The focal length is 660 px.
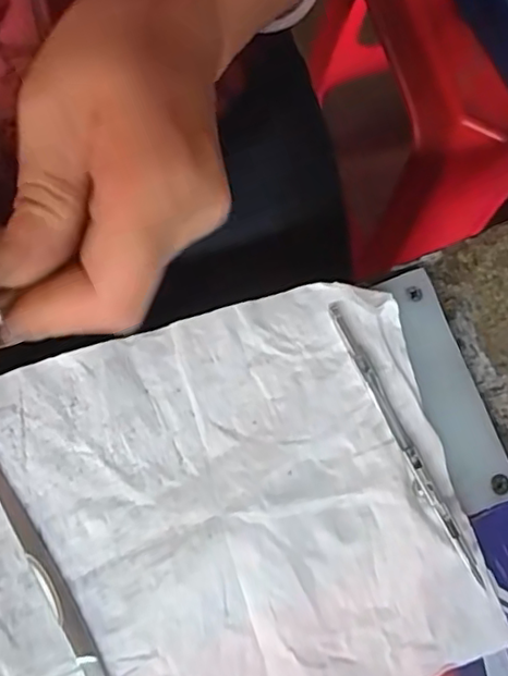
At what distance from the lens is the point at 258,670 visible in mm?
242

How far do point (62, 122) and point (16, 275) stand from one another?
0.046 meters

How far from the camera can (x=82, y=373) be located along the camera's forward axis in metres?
0.254

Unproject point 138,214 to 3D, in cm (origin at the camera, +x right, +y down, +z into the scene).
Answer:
(-3.1, -3.3, 17.6)

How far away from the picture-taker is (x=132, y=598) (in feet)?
0.788

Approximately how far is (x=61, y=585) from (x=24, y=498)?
0.110ft

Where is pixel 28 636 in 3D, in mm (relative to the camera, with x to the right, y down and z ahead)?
(-79, 103, 239)

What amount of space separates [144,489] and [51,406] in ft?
0.154

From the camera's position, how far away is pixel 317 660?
0.240 meters

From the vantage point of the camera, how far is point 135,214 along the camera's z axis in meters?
0.176

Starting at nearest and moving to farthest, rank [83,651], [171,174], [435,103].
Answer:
[171,174] < [83,651] < [435,103]

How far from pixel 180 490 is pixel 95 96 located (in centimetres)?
14.1

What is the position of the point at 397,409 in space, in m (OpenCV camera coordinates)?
(0.054, 0.027, 0.253)

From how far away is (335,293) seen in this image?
26.0cm

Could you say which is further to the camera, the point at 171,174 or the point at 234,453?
the point at 234,453

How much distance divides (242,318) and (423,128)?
1.165 feet

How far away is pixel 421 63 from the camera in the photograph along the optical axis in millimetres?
516

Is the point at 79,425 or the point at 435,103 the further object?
the point at 435,103

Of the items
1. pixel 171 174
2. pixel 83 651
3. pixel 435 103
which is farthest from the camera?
pixel 435 103

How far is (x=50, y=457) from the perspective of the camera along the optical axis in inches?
9.82

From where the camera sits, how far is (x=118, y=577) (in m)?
0.243

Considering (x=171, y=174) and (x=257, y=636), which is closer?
(x=171, y=174)
